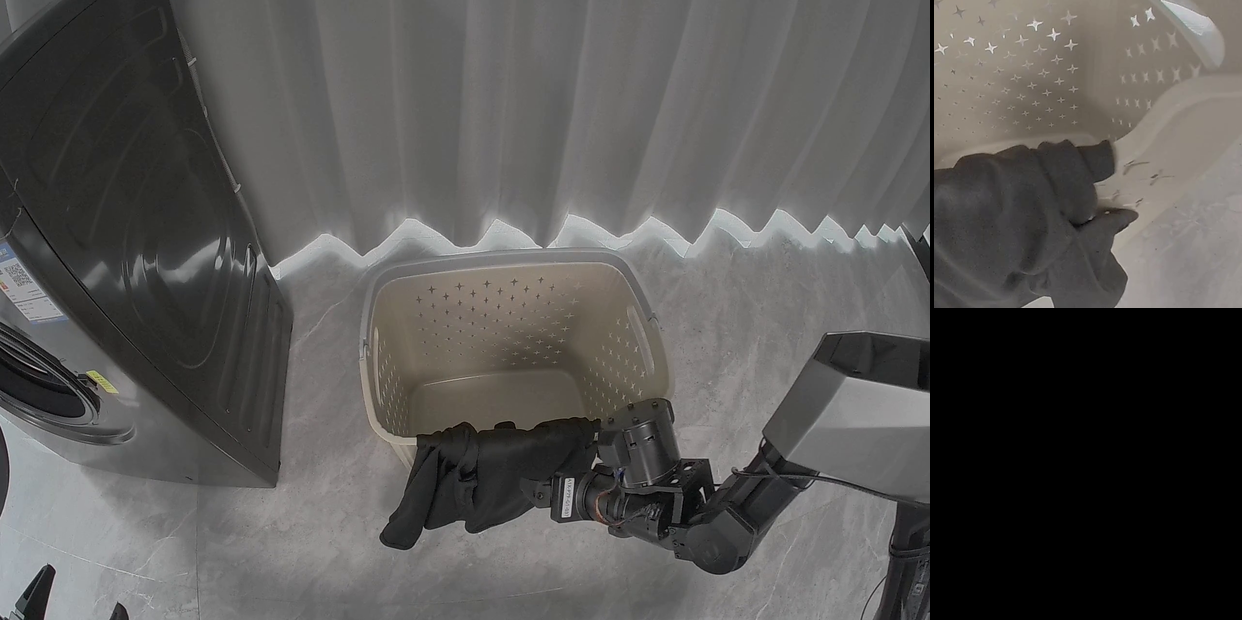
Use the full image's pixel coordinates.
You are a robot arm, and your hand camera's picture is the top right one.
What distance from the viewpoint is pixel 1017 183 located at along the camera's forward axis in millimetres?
99

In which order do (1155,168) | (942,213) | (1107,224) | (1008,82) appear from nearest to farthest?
(942,213), (1155,168), (1107,224), (1008,82)

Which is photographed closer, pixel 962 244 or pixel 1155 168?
pixel 962 244

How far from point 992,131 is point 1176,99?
16.10 inches

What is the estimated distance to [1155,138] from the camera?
0.329 feet

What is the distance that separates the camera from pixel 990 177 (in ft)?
0.324

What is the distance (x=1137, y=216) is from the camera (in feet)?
0.655

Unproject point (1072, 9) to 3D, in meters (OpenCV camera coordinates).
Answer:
(-0.007, -0.166, 0.290)

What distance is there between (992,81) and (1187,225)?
0.375 meters

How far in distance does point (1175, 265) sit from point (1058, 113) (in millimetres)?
305

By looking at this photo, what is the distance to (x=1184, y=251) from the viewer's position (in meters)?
0.410

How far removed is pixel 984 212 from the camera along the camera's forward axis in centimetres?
9.6

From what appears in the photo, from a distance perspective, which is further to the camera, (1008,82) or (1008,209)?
(1008,82)

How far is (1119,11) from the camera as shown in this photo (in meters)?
0.279

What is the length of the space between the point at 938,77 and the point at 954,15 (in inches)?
3.83

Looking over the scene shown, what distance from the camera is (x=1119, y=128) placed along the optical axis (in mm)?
384

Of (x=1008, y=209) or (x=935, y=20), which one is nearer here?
(x=1008, y=209)

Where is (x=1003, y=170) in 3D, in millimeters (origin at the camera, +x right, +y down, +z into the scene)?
(-33, 6, 100)

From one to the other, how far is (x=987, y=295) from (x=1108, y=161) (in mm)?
109

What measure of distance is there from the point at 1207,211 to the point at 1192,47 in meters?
0.328

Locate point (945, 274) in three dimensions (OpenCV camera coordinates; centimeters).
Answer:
(-6.9, 6.3, 11.0)

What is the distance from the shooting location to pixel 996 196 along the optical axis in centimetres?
9.7

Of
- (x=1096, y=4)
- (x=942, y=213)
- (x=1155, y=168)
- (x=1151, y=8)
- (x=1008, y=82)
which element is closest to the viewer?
(x=942, y=213)
